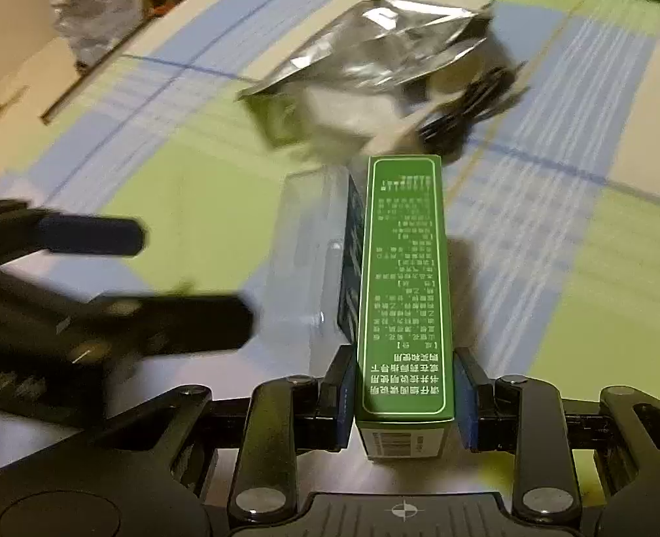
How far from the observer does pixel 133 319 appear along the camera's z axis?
0.117 meters

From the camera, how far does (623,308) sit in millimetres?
192

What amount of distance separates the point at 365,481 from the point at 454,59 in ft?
0.795

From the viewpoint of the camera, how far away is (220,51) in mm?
404

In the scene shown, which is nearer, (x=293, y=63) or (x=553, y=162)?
(x=553, y=162)

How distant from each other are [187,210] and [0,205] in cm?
13.2

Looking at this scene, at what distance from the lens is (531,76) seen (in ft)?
0.951

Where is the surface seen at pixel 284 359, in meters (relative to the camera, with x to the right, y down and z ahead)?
(-0.021, 0.042, 0.222)

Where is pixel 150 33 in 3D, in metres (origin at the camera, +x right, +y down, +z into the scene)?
(-0.209, -0.254, 0.477)

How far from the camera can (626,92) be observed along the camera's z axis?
10.34 inches

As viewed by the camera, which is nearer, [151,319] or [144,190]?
[151,319]

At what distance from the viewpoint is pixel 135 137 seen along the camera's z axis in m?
0.362

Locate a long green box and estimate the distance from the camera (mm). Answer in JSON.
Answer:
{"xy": [405, 285], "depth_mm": 129}

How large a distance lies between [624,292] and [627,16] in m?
0.267

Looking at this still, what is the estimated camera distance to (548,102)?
27.3 centimetres

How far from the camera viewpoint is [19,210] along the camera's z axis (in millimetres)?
178

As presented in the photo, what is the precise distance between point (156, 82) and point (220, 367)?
29.8cm

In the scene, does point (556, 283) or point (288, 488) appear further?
point (556, 283)
